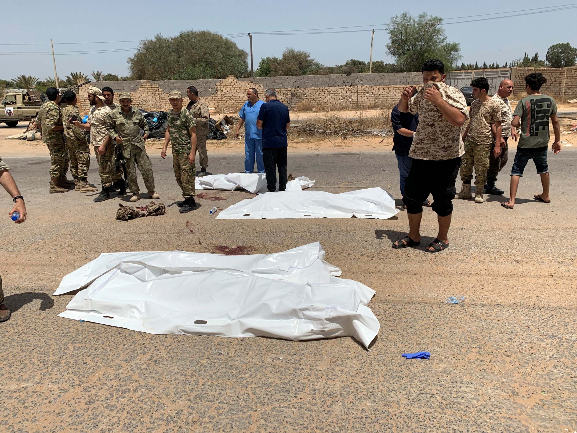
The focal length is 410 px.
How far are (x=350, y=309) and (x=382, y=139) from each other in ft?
43.8

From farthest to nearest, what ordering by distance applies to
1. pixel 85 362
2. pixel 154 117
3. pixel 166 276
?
pixel 154 117
pixel 166 276
pixel 85 362

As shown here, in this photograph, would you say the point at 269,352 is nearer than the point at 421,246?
Yes

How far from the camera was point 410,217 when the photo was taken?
465cm

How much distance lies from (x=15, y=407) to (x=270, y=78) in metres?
27.7

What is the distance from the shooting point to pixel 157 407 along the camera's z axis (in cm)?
238

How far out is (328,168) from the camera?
10258 mm

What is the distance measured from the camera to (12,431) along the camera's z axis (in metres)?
2.22

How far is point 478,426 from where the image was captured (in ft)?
7.09

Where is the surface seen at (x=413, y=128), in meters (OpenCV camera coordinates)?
(1.76, -1.25, 5.71)

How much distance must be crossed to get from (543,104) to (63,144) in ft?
28.2

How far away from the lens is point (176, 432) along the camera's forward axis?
86.4 inches

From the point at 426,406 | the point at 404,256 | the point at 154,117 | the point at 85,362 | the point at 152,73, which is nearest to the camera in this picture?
the point at 426,406

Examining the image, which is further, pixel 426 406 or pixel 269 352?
pixel 269 352

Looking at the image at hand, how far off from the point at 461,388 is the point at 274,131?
5392 mm

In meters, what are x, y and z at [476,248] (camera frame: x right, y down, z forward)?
(2.14, 0.37, 4.61)

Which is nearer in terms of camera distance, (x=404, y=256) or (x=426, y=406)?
(x=426, y=406)

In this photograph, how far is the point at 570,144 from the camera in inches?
520

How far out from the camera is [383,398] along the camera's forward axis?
239cm

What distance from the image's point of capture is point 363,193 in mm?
6453

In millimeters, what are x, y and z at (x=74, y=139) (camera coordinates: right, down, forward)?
(-4194, -1514, 7957)

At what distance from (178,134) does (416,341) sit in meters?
4.98

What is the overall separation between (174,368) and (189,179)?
4203mm
